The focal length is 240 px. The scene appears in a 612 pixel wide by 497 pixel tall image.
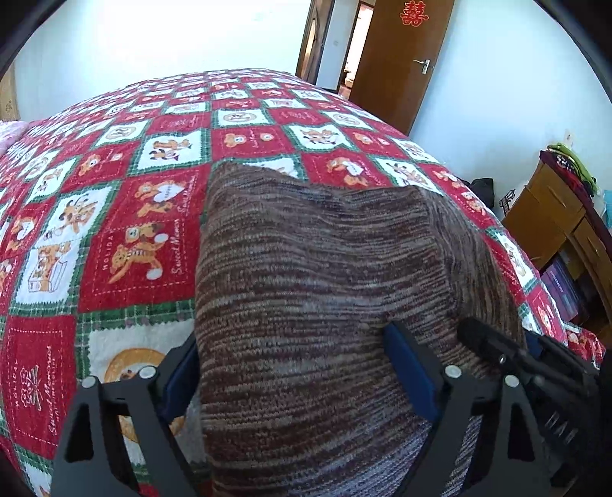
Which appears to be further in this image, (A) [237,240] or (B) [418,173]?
(B) [418,173]

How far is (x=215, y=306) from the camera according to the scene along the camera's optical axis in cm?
8.4

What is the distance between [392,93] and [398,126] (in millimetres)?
361

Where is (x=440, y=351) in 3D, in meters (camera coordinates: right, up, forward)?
(0.076, -0.049, 0.103)

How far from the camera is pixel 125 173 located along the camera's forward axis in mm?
183

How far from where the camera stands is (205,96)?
38.7 centimetres

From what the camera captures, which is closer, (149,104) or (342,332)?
(342,332)

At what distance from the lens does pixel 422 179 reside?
267mm

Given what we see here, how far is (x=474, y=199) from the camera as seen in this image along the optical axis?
0.848 feet

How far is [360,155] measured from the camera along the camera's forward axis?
0.266 m

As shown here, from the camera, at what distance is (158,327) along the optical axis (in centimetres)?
10.3

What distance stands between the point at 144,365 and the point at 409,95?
7.681 feet

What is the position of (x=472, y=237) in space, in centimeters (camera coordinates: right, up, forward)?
(13.4, 1.8, 14.3)

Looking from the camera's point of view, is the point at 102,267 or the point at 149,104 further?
the point at 149,104

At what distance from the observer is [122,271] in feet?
0.392

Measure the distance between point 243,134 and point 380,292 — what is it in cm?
25.4

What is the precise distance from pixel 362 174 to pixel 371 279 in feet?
0.511

